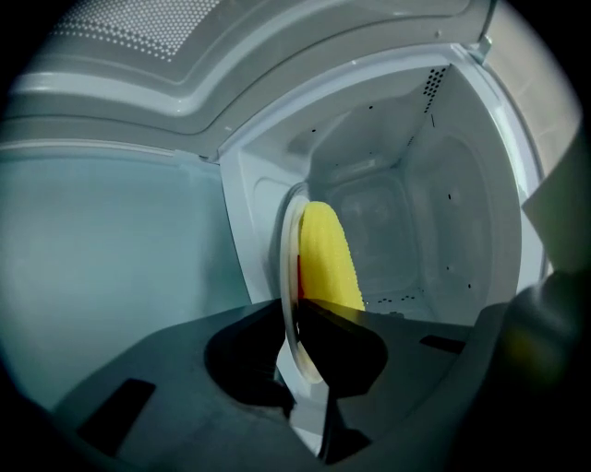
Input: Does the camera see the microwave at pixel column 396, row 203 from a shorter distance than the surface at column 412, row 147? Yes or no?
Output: no
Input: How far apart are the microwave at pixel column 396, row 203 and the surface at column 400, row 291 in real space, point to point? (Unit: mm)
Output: 185
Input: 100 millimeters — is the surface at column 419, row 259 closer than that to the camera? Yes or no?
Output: no
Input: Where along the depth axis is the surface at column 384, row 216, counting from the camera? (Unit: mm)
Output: 250
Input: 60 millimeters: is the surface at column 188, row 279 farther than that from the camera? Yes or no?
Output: yes
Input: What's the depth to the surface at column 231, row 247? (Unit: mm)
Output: 129
